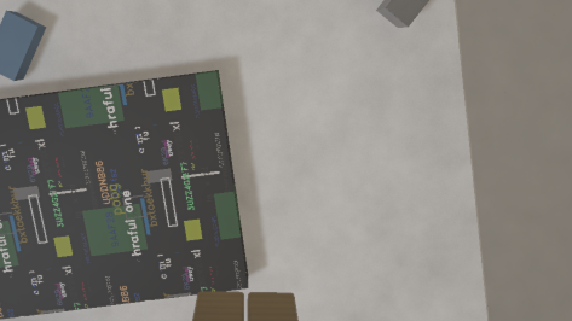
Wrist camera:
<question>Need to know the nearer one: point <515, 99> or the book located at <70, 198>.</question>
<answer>The book located at <70, 198></answer>
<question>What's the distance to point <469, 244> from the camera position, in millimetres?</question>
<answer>Approximately 462 millimetres</answer>
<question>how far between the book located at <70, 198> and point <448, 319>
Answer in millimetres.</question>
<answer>Approximately 323 millimetres</answer>
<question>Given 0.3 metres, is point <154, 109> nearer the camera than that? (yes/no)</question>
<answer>No</answer>
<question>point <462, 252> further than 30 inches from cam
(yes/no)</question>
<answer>No</answer>
